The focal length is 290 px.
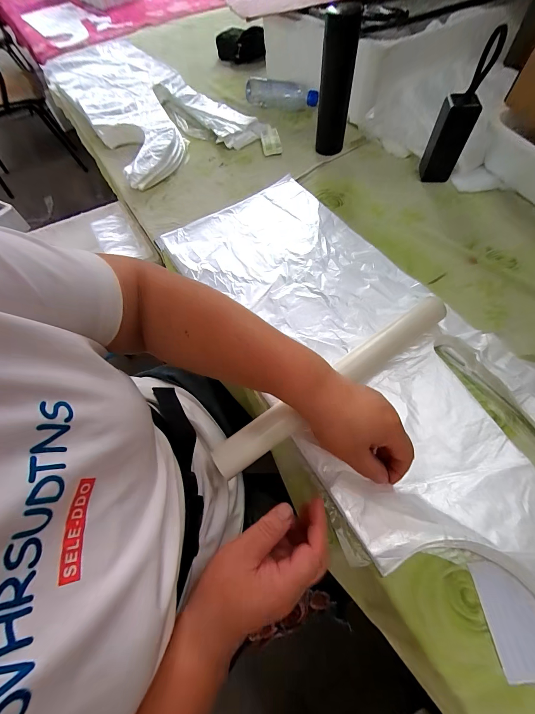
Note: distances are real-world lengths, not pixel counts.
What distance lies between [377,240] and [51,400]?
58.0 cm

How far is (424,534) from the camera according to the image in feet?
0.981

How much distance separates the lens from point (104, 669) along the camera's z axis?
0.540 feet

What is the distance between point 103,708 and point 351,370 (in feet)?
1.106

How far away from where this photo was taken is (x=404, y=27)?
602 millimetres

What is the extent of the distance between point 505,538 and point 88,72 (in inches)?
60.48

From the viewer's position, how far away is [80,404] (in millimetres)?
205

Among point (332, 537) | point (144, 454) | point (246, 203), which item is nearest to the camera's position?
point (144, 454)

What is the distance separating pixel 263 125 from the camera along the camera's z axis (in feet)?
2.406

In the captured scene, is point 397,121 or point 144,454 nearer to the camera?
point 144,454

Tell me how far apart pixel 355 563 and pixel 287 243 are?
47.7 cm

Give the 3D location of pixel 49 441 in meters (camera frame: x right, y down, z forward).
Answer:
(-0.140, 0.054, 0.184)

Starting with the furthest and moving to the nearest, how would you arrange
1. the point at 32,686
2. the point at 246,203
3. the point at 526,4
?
the point at 526,4, the point at 246,203, the point at 32,686

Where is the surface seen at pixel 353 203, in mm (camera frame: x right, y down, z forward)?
(179, -319, 595)

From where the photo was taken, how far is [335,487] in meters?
0.323

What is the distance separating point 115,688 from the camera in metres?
0.170

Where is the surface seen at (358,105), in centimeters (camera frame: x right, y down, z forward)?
(23.5, -64.8, 74.0)

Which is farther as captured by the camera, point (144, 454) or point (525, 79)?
point (525, 79)

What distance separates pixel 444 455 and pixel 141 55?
1.437m

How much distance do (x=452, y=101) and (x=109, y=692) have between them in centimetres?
83.5

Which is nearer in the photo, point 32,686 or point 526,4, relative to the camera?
point 32,686

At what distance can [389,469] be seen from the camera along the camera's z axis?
11.78 inches

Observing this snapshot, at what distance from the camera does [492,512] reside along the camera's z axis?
30.1 centimetres
